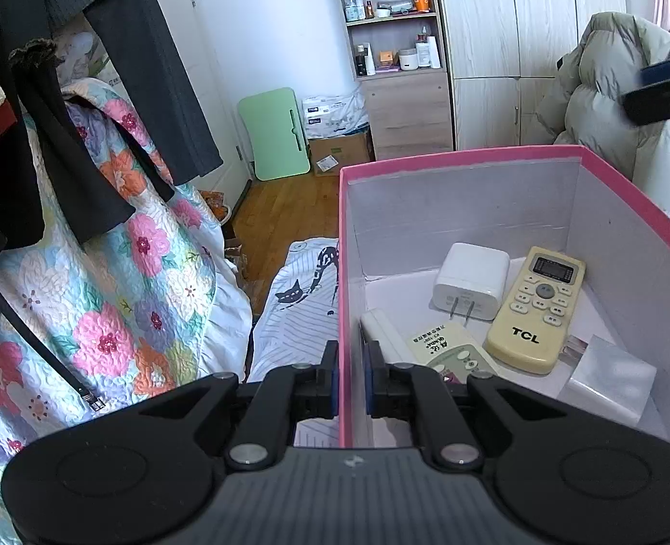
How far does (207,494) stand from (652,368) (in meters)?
0.248

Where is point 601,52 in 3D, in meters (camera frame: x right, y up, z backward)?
(0.709, 0.589, -0.628)

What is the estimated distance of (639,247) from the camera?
17.7cm

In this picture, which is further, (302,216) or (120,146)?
(302,216)

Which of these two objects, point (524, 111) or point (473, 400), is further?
point (524, 111)

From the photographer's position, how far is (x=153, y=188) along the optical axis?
0.869 meters

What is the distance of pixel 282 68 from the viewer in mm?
1920

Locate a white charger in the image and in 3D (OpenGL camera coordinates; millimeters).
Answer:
(471, 281), at (100, -7, -252)

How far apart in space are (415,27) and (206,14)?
1.252 m

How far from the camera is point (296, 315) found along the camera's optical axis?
0.984ft

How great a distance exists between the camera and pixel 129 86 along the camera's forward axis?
2.173 ft

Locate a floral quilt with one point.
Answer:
(105,276)

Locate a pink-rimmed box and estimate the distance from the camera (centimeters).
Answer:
(462, 158), 24.5 centimeters

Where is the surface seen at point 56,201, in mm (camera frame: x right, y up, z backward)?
(-596, 145, -585)

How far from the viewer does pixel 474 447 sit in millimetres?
59

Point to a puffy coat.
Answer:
(597, 116)

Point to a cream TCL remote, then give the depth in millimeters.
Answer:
(537, 307), 237 millimeters

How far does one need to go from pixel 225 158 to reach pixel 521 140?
1729 mm

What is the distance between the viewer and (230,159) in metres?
2.092

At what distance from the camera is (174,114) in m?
0.714

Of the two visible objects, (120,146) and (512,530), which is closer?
(512,530)

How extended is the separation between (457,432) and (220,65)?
7.856ft

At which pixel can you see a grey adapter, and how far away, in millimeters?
(609, 384), 162 millimeters
